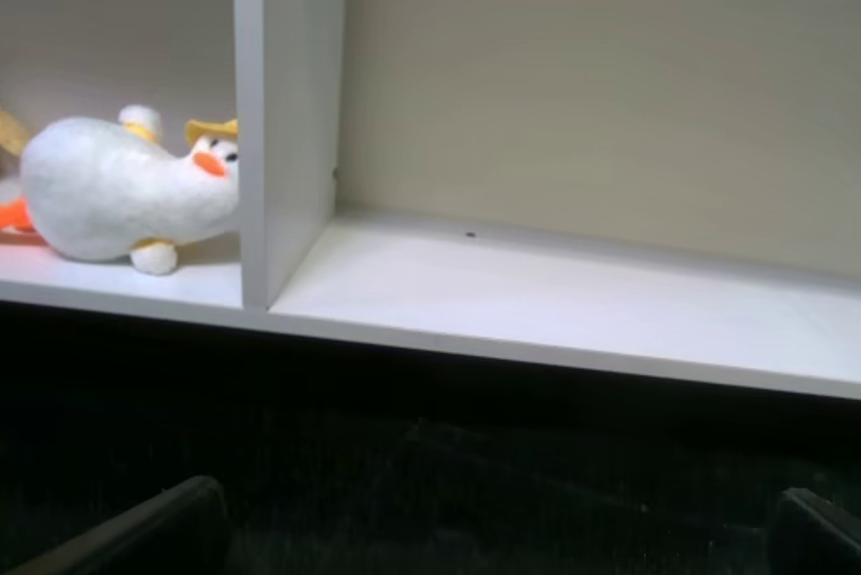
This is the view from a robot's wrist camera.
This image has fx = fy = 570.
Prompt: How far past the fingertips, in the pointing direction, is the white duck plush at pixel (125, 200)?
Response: 21.0 centimeters

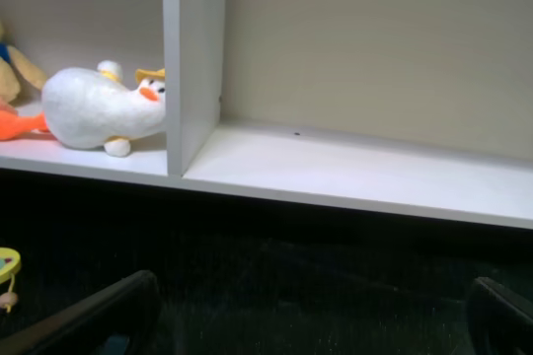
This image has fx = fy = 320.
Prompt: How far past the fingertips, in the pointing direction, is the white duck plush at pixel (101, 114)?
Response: 21.0 centimeters

